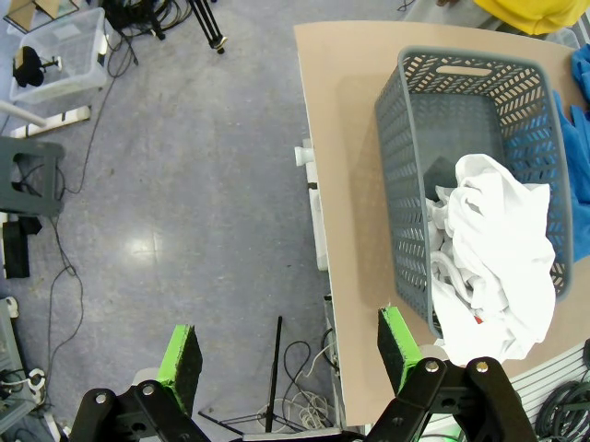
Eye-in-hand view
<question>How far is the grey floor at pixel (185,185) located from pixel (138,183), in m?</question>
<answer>around 0.212 m</answer>
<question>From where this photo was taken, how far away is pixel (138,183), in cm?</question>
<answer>around 128.1 cm</answer>
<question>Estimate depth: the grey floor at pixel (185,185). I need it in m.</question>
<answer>around 1.287 m</answer>
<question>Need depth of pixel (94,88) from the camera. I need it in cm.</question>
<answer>around 126.3 cm</answer>
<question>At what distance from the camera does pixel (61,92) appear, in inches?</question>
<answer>around 47.6 in</answer>
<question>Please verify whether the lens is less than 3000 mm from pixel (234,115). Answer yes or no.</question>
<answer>yes</answer>
